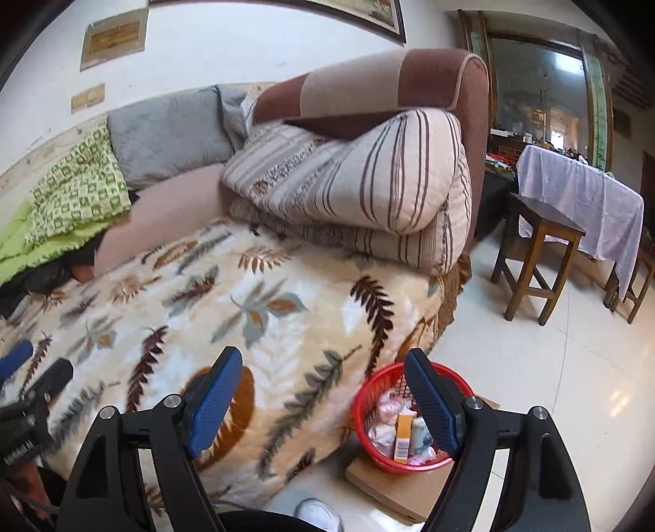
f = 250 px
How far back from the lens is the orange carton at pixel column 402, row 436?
36.2 cm
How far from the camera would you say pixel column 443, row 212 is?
41.8 cm
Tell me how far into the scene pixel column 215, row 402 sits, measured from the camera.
8.1 cm
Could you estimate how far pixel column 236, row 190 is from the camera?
71.8 cm
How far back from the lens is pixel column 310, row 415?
31.9 cm
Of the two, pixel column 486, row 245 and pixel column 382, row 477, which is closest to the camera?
pixel column 382, row 477
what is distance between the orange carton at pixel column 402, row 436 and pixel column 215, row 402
39.8 cm
